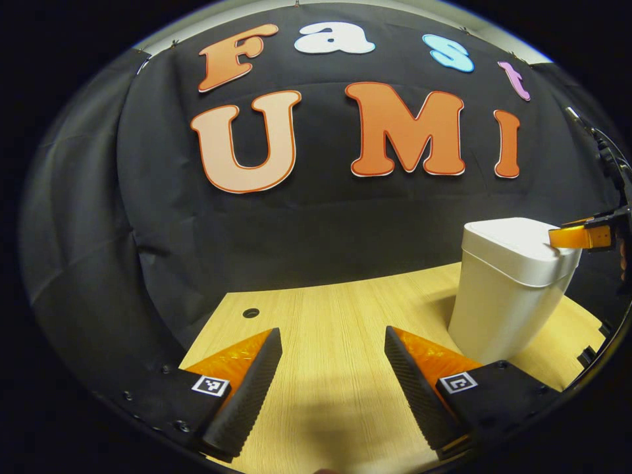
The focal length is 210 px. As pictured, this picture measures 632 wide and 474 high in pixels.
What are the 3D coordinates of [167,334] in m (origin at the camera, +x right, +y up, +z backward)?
(-0.465, -0.333, -0.462)

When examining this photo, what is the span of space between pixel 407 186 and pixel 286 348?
0.576 m

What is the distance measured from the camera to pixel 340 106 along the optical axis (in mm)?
434

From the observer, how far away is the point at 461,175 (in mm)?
499

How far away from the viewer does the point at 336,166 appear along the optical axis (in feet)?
1.647

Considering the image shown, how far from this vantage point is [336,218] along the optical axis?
1.837 feet

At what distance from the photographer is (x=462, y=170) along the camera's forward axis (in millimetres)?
488

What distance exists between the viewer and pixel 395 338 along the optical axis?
0.374ft

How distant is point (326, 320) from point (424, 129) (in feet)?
2.148

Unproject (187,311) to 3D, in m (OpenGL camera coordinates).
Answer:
(-0.424, -0.271, -0.559)

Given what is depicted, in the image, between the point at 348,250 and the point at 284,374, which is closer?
the point at 284,374

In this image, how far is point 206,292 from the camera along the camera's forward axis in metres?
0.633

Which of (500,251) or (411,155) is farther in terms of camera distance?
(411,155)

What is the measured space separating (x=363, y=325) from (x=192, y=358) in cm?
45.9

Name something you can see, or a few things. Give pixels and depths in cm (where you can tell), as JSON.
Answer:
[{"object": "wooden desktop", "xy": [330, 316], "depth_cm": 54.8}, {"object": "shut lid", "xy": [517, 243]}]

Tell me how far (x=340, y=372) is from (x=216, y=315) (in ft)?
1.436

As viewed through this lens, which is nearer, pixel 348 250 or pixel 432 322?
pixel 432 322

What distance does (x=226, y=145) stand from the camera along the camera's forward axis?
0.469m
